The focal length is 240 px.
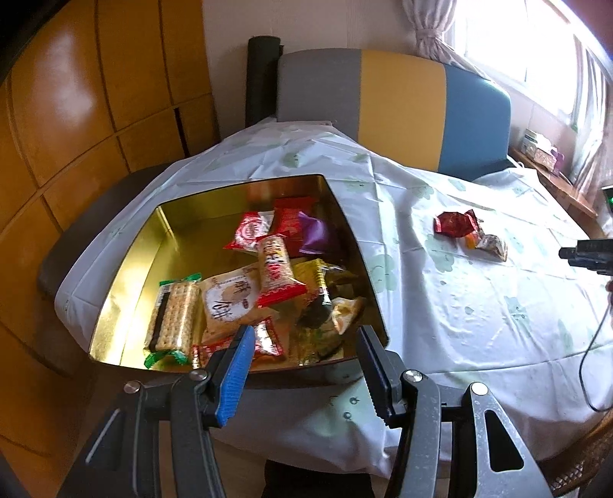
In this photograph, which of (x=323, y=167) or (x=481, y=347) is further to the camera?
(x=323, y=167)

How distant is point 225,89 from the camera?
106.4 cm

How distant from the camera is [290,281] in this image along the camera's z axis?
20.9 centimetres

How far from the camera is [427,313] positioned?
22.4cm

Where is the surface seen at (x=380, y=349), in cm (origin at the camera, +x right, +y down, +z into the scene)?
(3.1, 3.3, 8.9)

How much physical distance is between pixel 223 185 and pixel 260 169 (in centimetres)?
9.0

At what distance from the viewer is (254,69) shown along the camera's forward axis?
0.829 meters

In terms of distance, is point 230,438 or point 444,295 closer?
point 230,438

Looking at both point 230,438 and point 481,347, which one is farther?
point 481,347

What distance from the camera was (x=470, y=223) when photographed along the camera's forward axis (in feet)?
0.911

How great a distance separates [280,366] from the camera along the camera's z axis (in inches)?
7.17

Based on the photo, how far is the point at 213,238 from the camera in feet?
1.076

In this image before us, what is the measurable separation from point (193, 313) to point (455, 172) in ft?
3.674

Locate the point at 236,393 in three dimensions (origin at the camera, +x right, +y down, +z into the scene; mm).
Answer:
(-26, 49, 80)

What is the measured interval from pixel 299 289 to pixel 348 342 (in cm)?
6.2

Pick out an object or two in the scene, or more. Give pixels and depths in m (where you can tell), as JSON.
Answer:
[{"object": "gold tin box", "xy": [127, 276], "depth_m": 0.237}, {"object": "red wrapper", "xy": [453, 224], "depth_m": 0.295}, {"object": "red-ended biscuit pack", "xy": [277, 272], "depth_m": 0.216}, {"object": "cracker pack", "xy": [174, 318], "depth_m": 0.209}, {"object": "black cable", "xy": [580, 373]}, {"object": "clear orange-edged pack", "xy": [490, 245]}]

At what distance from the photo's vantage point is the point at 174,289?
23.7cm

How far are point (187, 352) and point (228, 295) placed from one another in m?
0.070
